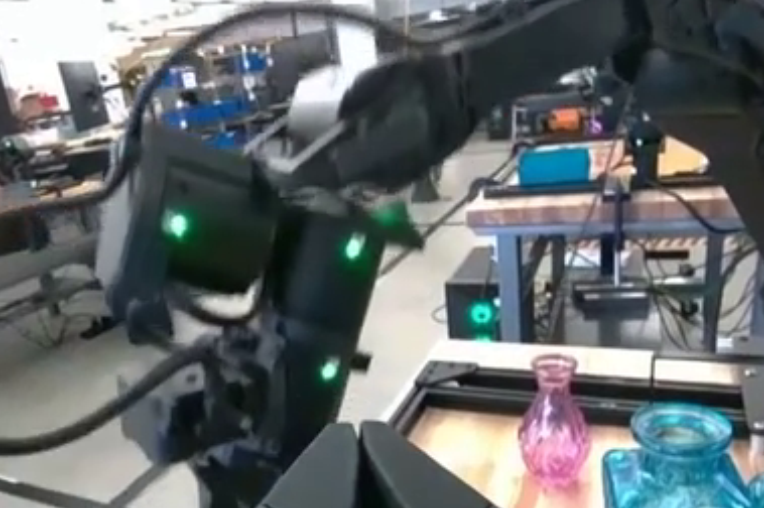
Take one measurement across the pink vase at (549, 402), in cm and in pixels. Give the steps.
Physical span ≈ 11.7 cm
Endpoints: (544, 355), (560, 487)
Span in the image = √((560 − 544)² + (487 − 355)²) = 133 px
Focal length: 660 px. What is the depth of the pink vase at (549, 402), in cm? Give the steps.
Depth = focal length × physical span ÷ span in the image = 660 × 11.7 ÷ 133 = 58.1 cm
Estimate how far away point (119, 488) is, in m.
2.282
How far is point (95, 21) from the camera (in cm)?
480.1
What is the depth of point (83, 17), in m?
4.758
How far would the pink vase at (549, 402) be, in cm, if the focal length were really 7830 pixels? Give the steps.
Depth = focal length × physical span ÷ span in the image = 7830 × 11.7 ÷ 133 = 688.8 cm
